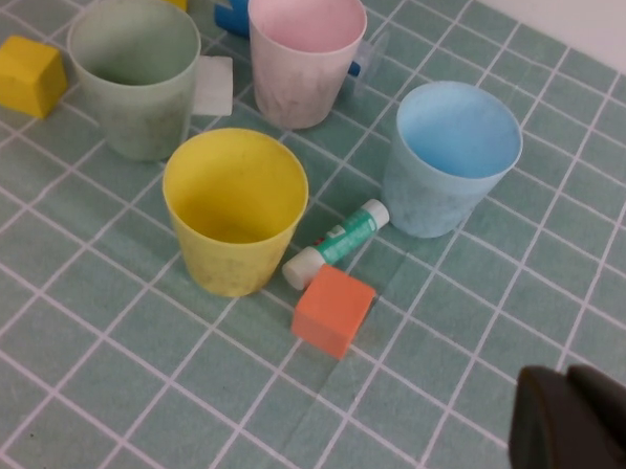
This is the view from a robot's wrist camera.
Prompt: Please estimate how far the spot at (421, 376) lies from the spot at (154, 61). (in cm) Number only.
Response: 27.9

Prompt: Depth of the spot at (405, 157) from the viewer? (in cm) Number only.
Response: 38.4

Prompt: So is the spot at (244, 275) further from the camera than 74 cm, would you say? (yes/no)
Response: no

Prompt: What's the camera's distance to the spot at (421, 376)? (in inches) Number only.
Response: 15.6

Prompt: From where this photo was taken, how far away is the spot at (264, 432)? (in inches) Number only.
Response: 14.3

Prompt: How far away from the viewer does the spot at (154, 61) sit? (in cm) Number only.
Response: 44.3

